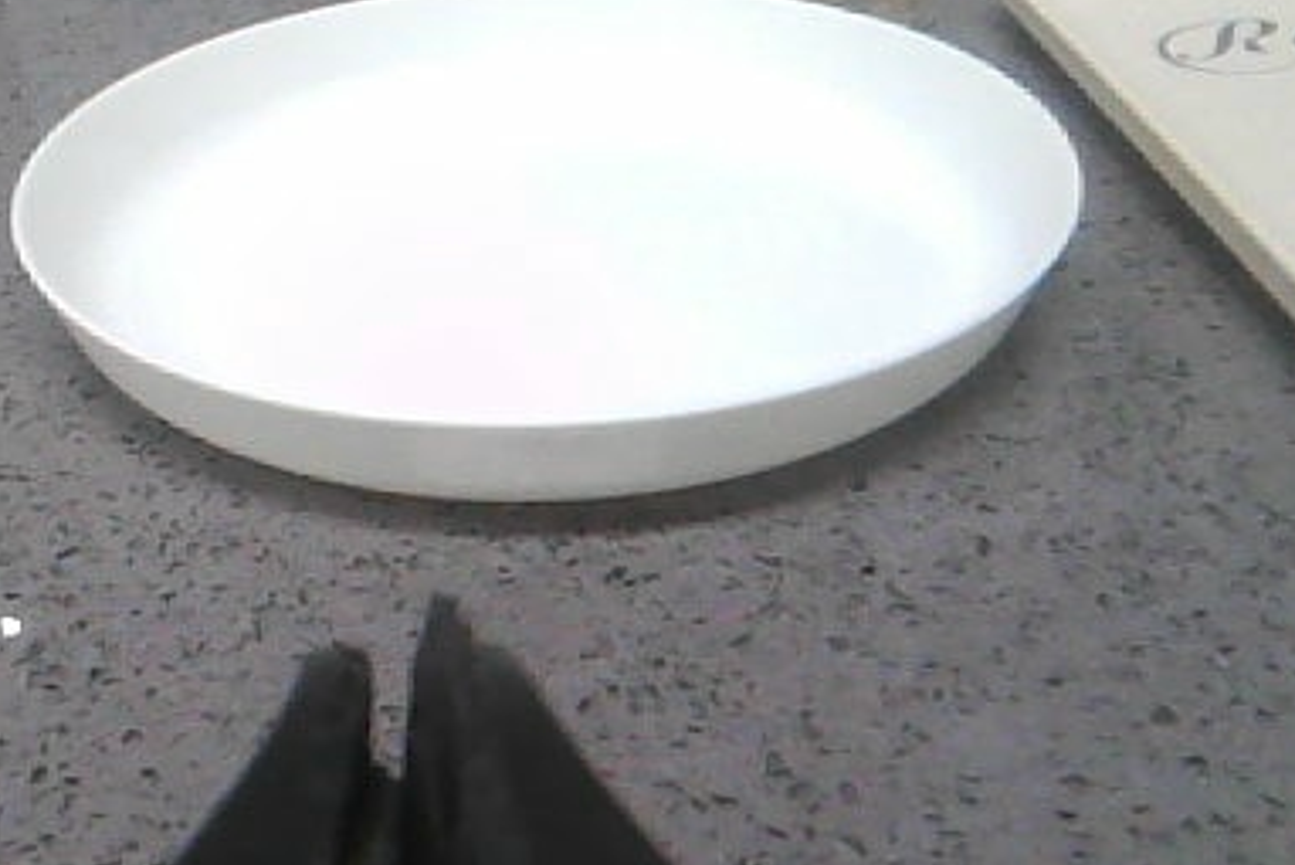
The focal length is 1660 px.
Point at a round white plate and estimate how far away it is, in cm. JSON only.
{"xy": [533, 239], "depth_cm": 31.3}
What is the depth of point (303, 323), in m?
0.288
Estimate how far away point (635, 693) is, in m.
0.203
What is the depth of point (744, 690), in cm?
20.3
